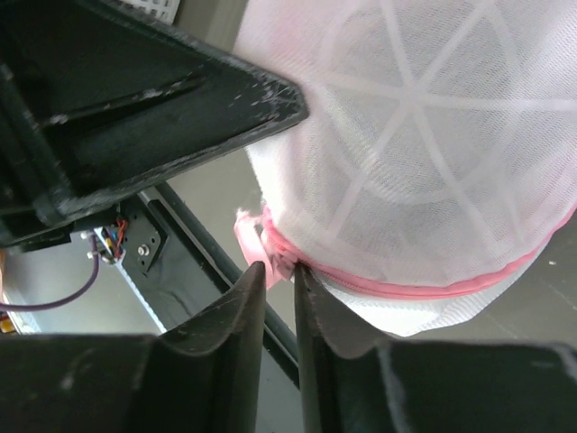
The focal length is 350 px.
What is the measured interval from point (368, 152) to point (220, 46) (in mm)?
246

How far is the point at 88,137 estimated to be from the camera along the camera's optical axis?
0.329 ft

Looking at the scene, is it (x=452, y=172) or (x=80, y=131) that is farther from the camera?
(x=452, y=172)

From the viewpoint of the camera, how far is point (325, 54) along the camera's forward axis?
0.119 meters

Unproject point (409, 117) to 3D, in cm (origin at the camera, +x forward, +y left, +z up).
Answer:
(12.0, -4.2, 3.5)

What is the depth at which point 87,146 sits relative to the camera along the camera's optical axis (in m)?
0.100

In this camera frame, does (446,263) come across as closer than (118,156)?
No

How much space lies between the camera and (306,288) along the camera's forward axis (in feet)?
0.361

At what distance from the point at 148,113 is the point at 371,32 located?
7.7 cm

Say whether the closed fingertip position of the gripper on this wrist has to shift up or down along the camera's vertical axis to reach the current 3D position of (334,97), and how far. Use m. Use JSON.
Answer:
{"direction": "up", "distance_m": 0.061}

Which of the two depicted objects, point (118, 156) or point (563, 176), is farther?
point (563, 176)

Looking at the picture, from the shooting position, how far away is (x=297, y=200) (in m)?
0.129

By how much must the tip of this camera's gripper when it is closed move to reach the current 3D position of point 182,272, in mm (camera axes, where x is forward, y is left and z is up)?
(251, 116, -40)

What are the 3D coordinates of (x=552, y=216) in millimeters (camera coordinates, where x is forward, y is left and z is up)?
(128, -97, 1)

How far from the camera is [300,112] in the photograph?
0.120m

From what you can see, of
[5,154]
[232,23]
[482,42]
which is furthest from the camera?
[232,23]

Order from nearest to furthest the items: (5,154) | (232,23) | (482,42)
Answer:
(5,154), (482,42), (232,23)

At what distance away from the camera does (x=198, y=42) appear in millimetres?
110

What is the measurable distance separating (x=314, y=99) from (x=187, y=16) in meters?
0.272

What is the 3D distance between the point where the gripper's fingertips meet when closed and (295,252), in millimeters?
17

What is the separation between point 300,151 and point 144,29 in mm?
61

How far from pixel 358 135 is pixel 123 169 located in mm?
76

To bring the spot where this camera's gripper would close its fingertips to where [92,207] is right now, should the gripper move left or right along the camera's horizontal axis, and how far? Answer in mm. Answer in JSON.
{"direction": "left", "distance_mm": 50}

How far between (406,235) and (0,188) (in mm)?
121

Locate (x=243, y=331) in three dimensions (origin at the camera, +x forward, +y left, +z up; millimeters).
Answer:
(78, 10, -25)

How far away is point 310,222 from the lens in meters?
0.130

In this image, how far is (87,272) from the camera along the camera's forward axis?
0.536 metres
